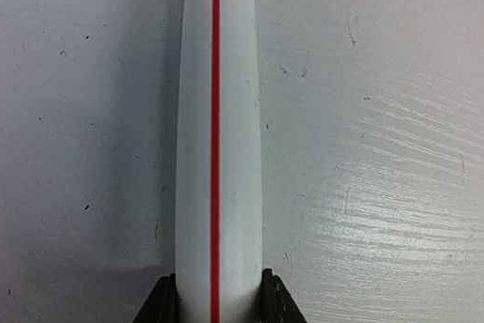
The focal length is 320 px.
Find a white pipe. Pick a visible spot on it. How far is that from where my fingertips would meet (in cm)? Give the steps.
Where the fingertips would meet: at (223, 287), depth ~ 9.4 cm
White pipe: at (240, 253), depth ~ 9.6 cm
Ahead = object depth - fingertip depth = 9.6 - 9.4 = 0.2 cm
Right of the fingertips ~ 0.5 cm
Down from the fingertips ~ -1.1 cm
Straight-line distance = sqrt(ahead**2 + right**2 + down**2) = sqrt(0.2**2 + 0.5**2 + (-1.1)**2) = 1.2 cm
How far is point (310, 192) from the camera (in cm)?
10.3
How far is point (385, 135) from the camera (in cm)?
10.6
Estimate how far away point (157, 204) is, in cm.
10.5
